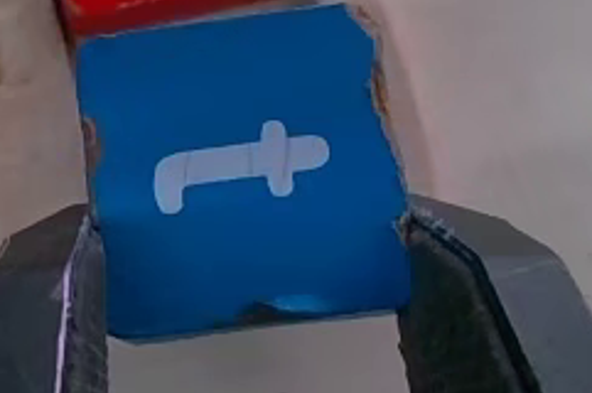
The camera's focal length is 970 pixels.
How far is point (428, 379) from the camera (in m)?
0.09
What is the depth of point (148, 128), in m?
0.10
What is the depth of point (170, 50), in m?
0.10
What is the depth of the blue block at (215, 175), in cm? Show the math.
True size ≈ 3.0 cm
Edge pixels: (91, 192), (390, 153)
Size in pixels = √((390 - 91)² + (192 - 153)²) = 302 px
Depth = focal length × true size / size in pixels = 970 × 3.0 / 302 = 9.6 cm
